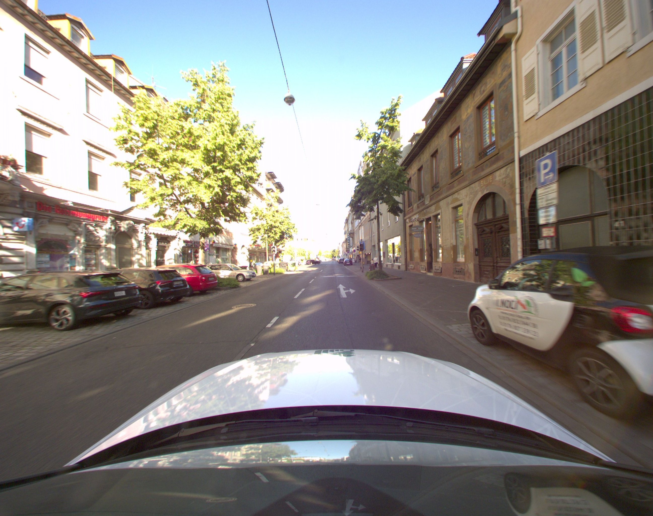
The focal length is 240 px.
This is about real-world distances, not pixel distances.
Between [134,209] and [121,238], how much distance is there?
2018 millimetres

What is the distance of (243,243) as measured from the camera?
114 feet

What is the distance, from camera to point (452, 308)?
6774mm

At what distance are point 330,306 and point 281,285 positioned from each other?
25.8 ft

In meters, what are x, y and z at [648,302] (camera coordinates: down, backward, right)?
(0.40, -2.13, 2.77)

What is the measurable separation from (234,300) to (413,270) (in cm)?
1446

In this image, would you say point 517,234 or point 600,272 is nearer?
point 600,272

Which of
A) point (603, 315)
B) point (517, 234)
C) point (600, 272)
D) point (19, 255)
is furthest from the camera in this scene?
point (19, 255)

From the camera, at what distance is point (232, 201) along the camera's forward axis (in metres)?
13.8

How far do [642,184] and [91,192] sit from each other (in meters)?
20.7

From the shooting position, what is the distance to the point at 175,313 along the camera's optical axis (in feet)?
25.6

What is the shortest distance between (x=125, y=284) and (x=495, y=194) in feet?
43.8

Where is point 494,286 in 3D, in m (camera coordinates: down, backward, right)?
(0.44, -3.69, 2.47)

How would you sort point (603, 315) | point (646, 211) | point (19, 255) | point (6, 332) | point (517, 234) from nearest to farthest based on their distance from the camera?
point (603, 315) < point (646, 211) < point (6, 332) < point (517, 234) < point (19, 255)

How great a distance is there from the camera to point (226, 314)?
7.03 m

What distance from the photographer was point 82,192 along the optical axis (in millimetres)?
12400

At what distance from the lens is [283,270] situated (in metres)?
28.7

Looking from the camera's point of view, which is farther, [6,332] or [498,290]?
[6,332]

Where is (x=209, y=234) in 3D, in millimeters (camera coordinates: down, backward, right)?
(-1207, -13369, -6633)

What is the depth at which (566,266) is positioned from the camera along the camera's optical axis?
2.74m

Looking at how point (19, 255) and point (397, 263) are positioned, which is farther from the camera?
point (397, 263)

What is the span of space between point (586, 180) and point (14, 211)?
19.6m

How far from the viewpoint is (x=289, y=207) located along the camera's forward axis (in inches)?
1603
